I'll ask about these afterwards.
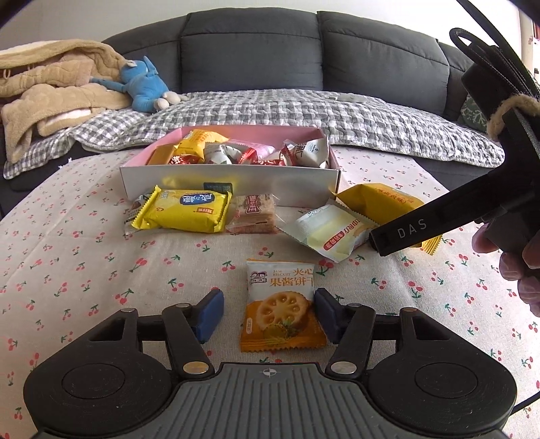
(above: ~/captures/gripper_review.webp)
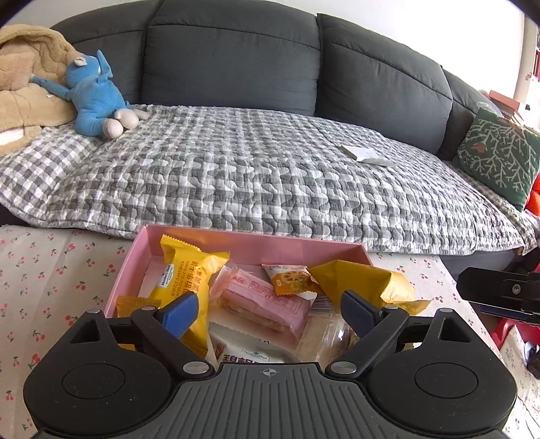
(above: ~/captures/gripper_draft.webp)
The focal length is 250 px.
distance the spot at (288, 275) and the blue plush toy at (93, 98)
0.590 meters
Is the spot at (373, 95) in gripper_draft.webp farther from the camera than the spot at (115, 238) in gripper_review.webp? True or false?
true
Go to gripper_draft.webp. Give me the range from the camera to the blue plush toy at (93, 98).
0.419 meters
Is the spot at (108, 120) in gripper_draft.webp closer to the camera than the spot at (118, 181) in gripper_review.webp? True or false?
false
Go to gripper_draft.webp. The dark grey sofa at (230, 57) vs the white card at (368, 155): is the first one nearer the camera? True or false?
false
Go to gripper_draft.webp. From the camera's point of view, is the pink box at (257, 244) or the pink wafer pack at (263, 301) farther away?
the pink box
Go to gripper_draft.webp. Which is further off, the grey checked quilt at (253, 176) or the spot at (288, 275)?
the grey checked quilt at (253, 176)
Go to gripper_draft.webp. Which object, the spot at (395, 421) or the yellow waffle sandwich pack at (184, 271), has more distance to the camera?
the yellow waffle sandwich pack at (184, 271)
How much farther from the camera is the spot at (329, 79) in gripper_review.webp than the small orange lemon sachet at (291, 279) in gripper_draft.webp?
0.605 meters
